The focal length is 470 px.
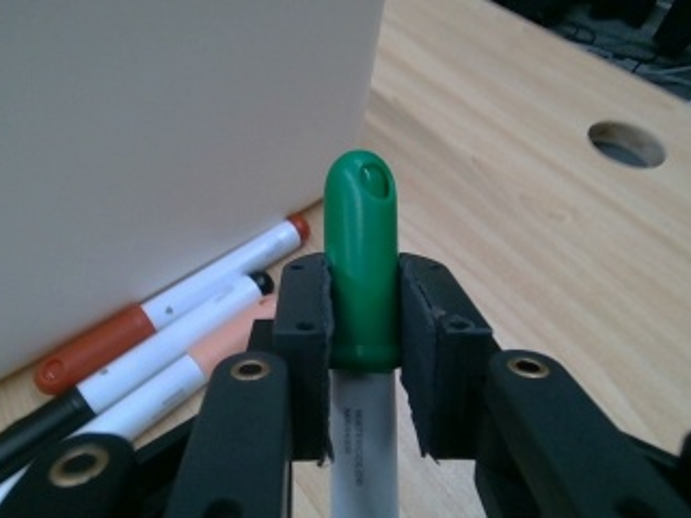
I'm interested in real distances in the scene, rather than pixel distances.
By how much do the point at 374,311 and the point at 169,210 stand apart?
0.11 meters

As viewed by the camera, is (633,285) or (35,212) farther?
(633,285)

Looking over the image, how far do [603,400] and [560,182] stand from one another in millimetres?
138

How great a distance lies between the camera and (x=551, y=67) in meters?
0.38

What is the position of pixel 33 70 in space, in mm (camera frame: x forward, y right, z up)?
(109, -75, 46)

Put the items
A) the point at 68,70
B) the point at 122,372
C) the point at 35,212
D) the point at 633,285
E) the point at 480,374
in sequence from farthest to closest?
the point at 633,285 > the point at 122,372 > the point at 35,212 > the point at 68,70 > the point at 480,374

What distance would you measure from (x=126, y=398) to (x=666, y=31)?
2.20 meters

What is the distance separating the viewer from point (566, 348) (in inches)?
8.64

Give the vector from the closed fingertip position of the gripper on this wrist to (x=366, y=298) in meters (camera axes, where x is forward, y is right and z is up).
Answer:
(-0.019, 0.001, -0.001)

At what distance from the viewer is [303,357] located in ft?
0.23

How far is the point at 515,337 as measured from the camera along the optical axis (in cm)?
22.0

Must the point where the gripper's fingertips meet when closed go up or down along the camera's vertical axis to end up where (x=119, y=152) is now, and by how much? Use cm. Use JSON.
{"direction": "up", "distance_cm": 4.0}

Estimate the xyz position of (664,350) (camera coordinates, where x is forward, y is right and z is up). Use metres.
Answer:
(0.223, 0.147, -0.043)

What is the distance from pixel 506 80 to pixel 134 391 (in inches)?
12.91

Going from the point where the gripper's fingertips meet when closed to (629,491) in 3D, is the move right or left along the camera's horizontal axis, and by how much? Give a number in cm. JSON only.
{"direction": "right", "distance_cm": 2.5}

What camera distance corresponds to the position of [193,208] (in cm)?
18.4

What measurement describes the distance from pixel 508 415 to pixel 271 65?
0.465 ft

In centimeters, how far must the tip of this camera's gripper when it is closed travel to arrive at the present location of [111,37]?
9.0

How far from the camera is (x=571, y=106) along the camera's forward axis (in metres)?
0.34

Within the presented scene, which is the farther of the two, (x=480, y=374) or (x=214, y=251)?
(x=214, y=251)

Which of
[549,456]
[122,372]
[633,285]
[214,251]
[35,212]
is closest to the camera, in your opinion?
[549,456]

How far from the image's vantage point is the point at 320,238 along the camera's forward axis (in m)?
0.24

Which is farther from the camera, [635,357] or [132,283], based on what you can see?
[635,357]

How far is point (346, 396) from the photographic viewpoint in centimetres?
9.1

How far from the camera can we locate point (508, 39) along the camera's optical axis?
1.307ft

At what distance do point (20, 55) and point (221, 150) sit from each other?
0.07 metres

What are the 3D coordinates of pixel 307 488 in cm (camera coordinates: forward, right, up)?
(17.2, -1.4, -8.5)
